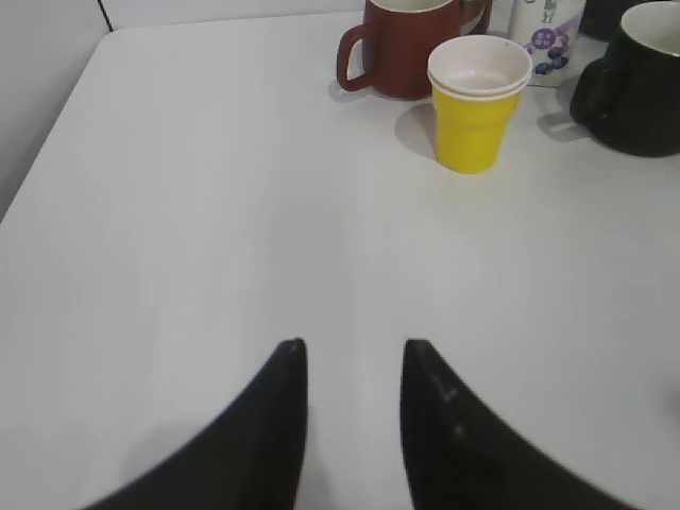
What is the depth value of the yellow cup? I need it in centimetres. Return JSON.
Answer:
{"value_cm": 36.2}
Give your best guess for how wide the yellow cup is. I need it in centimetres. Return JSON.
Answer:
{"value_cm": 5.9}
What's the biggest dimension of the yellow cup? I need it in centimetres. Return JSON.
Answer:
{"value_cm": 10.1}
